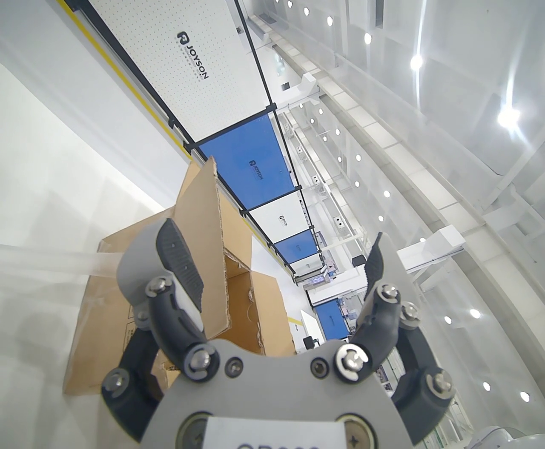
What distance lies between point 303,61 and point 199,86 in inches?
281.73

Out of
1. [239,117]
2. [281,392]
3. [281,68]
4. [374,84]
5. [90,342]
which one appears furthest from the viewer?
[281,68]

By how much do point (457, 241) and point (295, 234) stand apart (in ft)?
11.189

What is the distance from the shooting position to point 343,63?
595.4 cm

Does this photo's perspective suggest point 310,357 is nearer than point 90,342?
Yes

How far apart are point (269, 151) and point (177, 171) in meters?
1.275

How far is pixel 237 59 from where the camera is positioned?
6.219 ft

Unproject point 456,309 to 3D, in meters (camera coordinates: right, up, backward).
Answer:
(4.627, -2.210, -4.992)

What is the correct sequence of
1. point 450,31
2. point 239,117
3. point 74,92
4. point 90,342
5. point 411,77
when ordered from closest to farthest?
point 90,342 < point 74,92 < point 239,117 < point 450,31 < point 411,77

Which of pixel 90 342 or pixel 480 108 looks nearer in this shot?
pixel 90 342

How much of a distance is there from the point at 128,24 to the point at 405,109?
561.3 centimetres

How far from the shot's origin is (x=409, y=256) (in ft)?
16.648

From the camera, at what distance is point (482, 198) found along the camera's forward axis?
4033 mm

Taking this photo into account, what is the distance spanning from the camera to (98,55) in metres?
1.439

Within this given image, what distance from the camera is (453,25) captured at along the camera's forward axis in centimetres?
307.8

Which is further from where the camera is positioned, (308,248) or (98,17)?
(308,248)

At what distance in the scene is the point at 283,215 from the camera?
402.6 cm

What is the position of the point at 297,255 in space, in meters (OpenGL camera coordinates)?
(0.534, -0.801, -5.357)

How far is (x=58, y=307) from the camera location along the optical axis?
259mm

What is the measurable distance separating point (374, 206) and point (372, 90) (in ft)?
11.299

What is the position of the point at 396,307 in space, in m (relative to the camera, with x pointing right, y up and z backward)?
(0.046, -0.032, -0.077)

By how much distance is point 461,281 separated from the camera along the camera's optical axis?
181.66 inches

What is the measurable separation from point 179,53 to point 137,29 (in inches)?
13.84
